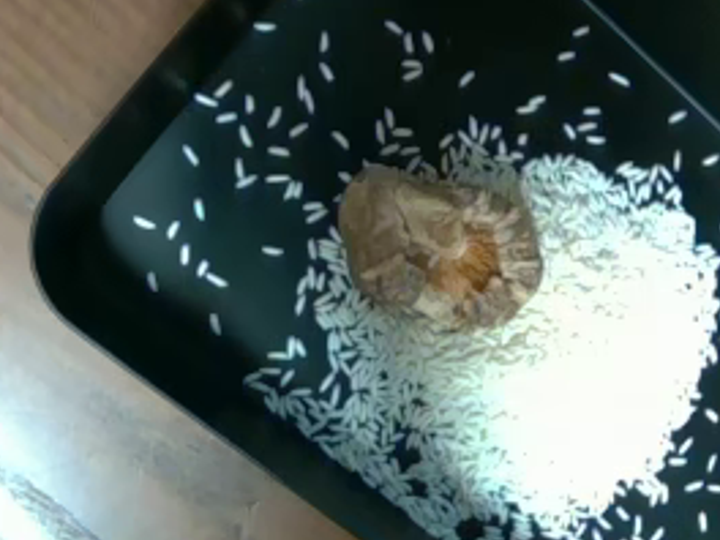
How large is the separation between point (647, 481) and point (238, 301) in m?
0.15

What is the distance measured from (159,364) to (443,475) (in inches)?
3.82

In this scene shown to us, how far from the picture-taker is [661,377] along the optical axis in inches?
11.84

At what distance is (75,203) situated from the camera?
9.80 inches

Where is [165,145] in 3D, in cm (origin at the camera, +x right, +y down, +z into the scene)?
(-5.8, -3.7, 26.1)

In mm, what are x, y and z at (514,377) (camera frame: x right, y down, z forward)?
(50, 35, 288)

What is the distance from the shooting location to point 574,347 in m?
0.29

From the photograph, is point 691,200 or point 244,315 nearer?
point 244,315

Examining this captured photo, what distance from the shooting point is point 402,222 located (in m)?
0.26

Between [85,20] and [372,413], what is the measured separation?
0.15 meters

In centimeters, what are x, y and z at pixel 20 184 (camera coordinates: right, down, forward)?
(-9.8, -2.5, 25.6)

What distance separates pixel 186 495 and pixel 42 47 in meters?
0.14

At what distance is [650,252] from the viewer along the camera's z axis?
0.30 m

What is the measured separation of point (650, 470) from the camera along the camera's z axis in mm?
302

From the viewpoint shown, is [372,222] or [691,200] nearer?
[372,222]

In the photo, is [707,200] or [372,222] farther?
[707,200]

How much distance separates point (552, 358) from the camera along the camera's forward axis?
29.1 cm

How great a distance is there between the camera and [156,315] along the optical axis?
263 millimetres

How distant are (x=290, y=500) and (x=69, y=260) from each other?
10.0cm

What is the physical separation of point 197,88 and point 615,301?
0.496 feet

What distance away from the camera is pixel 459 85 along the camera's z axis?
280 mm
